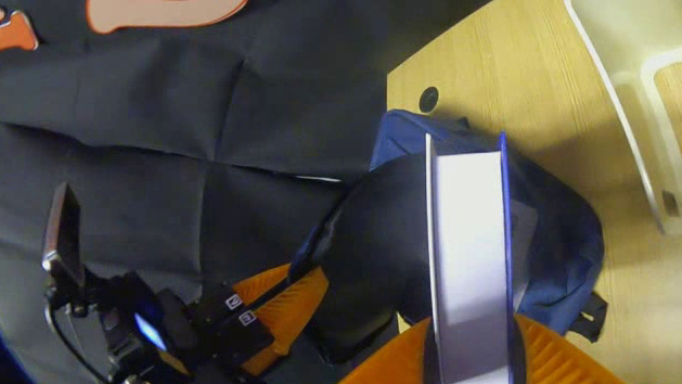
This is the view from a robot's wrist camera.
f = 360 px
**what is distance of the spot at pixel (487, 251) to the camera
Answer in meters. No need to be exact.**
~0.13 meters

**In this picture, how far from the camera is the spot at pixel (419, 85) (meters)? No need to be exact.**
~0.63 meters

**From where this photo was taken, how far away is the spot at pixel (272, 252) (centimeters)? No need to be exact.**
~107 centimeters

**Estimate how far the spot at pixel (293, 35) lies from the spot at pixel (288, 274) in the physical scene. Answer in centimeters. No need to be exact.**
~43 centimeters

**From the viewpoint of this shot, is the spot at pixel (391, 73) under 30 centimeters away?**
no

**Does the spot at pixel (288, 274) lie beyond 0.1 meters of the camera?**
yes

